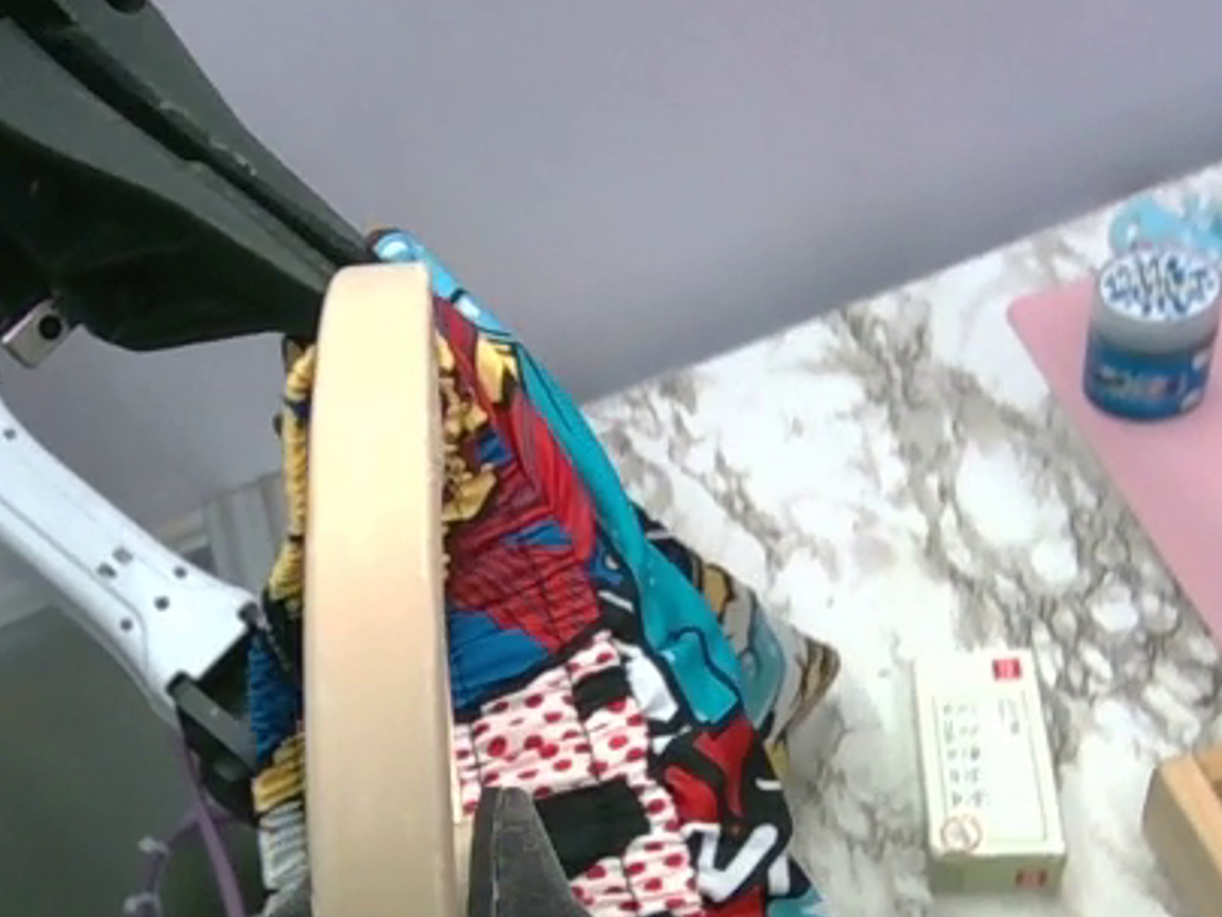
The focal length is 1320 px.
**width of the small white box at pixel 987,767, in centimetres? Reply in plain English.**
The small white box at pixel 987,767 has a width of 5.7 cm.

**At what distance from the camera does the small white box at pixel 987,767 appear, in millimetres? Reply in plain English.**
The small white box at pixel 987,767 is at a depth of 582 mm.

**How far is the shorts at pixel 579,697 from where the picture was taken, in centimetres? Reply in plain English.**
Looking through the camera, the shorts at pixel 579,697 is about 22.7 cm away.

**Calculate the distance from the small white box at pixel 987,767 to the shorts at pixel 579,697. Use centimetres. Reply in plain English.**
The actual distance between the small white box at pixel 987,767 and the shorts at pixel 579,697 is close to 41.1 cm.

